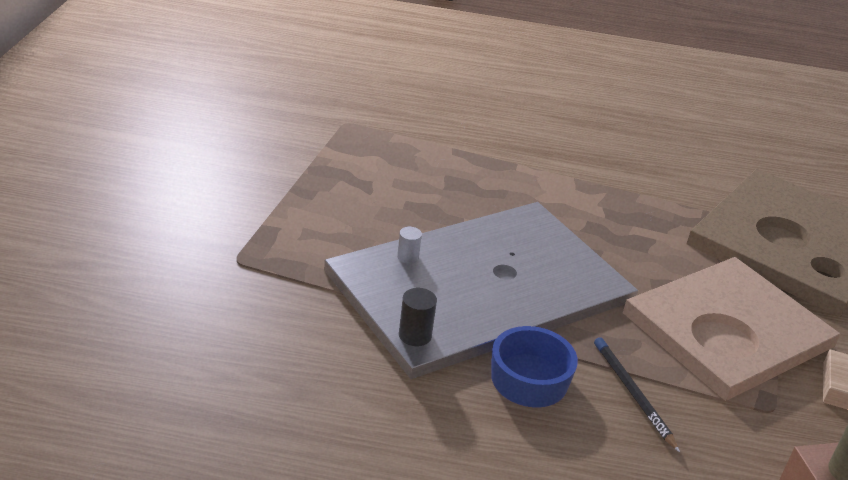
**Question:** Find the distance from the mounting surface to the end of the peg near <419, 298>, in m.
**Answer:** approx. 0.032 meters

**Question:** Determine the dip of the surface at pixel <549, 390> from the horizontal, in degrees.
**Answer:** approx. 85°

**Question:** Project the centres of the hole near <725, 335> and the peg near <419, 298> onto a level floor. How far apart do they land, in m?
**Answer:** approx. 0.221 meters

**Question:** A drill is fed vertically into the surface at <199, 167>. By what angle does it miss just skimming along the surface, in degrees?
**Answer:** approx. 90°

